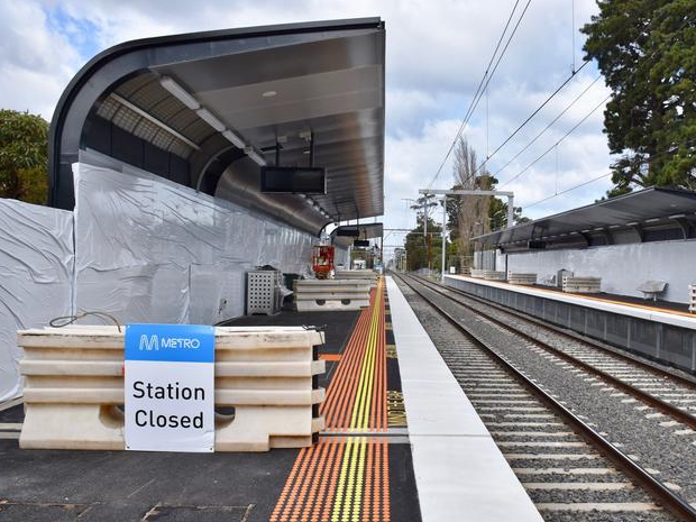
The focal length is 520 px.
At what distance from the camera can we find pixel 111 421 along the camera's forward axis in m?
4.55

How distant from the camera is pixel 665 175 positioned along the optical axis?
2440cm

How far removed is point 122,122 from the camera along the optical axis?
9259mm

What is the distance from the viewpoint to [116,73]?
7.59 m

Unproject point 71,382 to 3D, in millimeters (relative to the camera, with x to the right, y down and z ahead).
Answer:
(-2351, 1029, 4447)

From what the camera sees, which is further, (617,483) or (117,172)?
(117,172)

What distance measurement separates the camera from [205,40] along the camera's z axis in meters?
7.60

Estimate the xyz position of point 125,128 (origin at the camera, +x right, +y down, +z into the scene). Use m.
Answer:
(-4.02, -2.39, 9.40)

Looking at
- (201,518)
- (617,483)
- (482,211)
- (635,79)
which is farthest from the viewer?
(482,211)

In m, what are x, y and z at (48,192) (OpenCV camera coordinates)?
(-4.23, -0.97, 7.38)

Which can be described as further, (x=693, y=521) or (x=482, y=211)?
(x=482, y=211)

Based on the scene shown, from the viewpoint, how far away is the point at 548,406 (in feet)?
22.3

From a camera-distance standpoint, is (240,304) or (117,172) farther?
(240,304)

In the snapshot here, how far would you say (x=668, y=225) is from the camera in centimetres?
1679

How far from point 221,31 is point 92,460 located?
5950mm

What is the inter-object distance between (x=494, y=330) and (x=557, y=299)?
300 cm

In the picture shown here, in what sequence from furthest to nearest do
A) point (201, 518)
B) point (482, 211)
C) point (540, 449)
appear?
point (482, 211) → point (540, 449) → point (201, 518)

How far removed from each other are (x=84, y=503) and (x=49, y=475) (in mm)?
639

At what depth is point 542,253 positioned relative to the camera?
30.0 meters

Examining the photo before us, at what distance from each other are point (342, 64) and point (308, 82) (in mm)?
987

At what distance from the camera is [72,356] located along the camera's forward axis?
175 inches

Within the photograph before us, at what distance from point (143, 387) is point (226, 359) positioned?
71 cm

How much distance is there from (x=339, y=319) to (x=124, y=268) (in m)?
8.29
